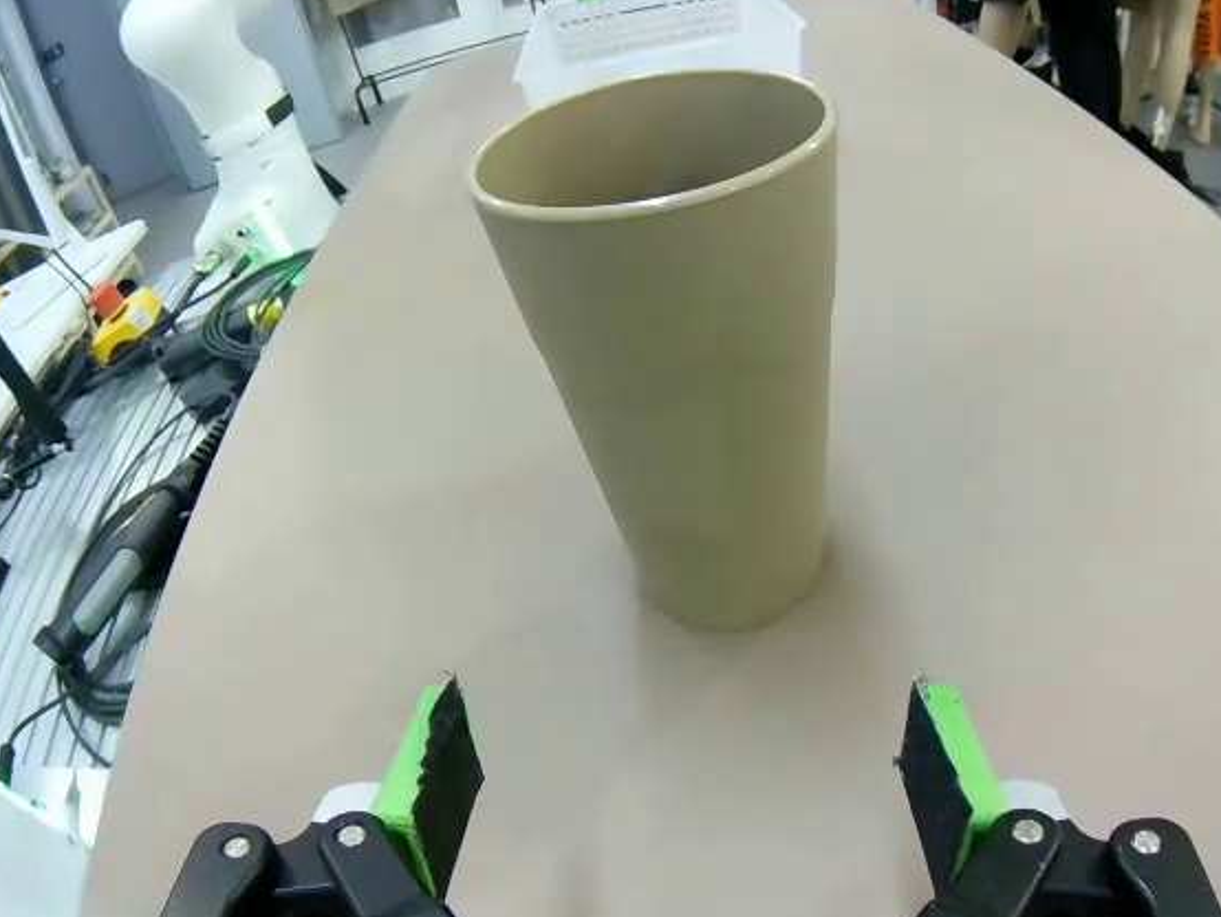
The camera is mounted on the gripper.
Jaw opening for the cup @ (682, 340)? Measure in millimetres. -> 71
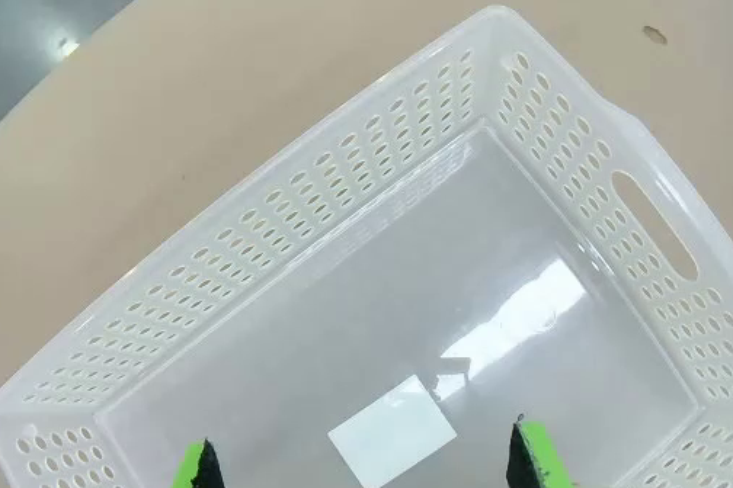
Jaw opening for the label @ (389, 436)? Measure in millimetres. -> 35
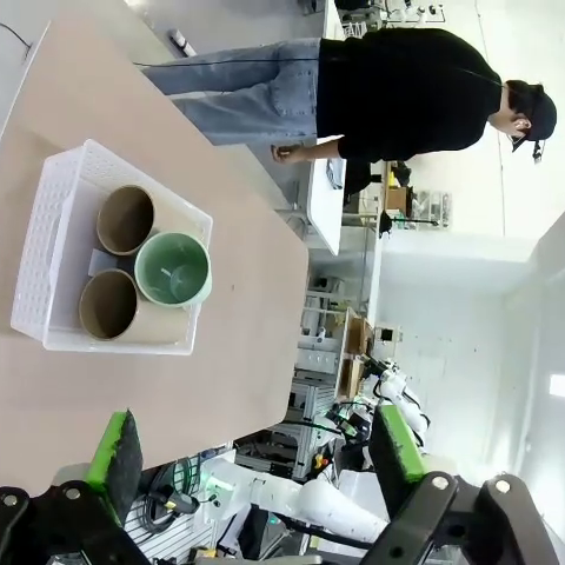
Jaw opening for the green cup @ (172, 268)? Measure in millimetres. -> 87
